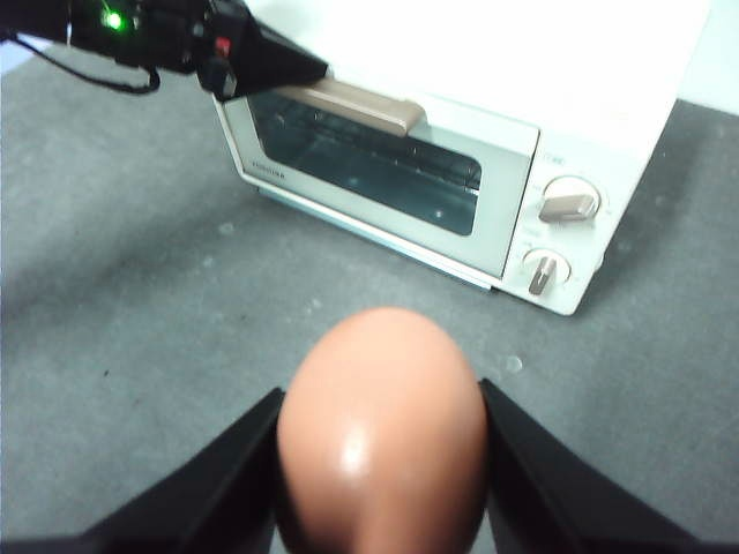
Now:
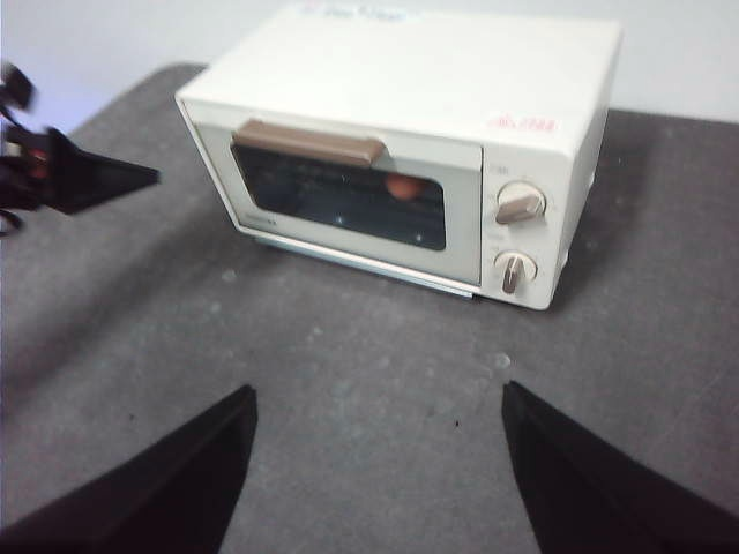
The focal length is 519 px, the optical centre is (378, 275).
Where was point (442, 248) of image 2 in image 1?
[467, 234]
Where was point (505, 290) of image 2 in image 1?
[530, 290]
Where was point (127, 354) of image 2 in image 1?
[107, 301]
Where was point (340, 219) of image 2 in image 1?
[355, 183]
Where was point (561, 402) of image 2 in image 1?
[572, 418]
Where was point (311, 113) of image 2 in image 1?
[343, 61]
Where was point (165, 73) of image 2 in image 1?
out of view
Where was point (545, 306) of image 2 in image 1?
[570, 312]
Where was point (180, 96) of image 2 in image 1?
hidden
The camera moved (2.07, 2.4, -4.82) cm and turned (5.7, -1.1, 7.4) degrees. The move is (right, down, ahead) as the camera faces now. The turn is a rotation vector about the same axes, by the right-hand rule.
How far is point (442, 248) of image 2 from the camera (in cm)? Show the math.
In image 1: (467, 234)
Lens distortion: small
With the camera's turn undone = (467, 234) rotated by (-5.7, 1.1, -7.4) degrees = (474, 274)
Parallax in x = 474 − 442 = 32 px
Pixels from centre = 474 − 378 = 96 px
Depth = (focal length × move right − pixels from centre × move ahead) / parallax = (519 × 2.07 − 96 × (-4.82)) / 32 = (1074.33 − (-462.72)) / 32 = 1537.05 / 32 = 48.0 cm
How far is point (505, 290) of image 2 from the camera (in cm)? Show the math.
In image 1: (530, 290)
Lens distortion: small
With the camera's turn undone = (530, 290) rotated by (-5.7, 1.1, -7.4) degrees = (546, 321)
Parallax in x = 546 − 505 = 41 px
Pixels from centre = 546 − 378 = 168 px
Depth = (focal length × move right − pixels from centre × move ahead) / parallax = (519 × 2.07 − 168 × (-4.82)) / 41 = (1074.33 − (-809.76)) / 41 = 1884.09 / 41 = 46.0 cm
